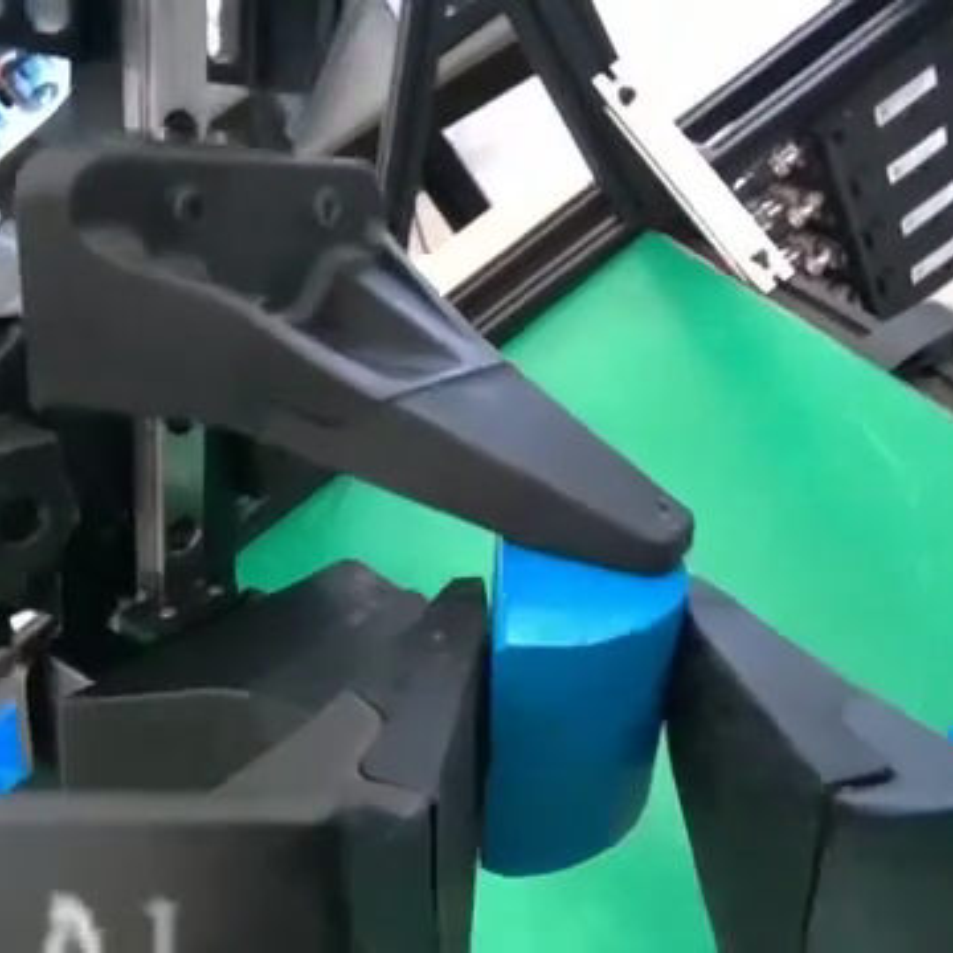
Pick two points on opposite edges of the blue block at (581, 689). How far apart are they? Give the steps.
Real size ≈ 3.4 cm
Endpoints: (567, 867), (592, 566)
Size in pixels = √((592 − 567)² + (867 − 566)²) = 302 px
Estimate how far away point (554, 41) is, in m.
0.44
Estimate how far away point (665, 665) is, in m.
0.09
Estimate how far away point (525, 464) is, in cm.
10.0
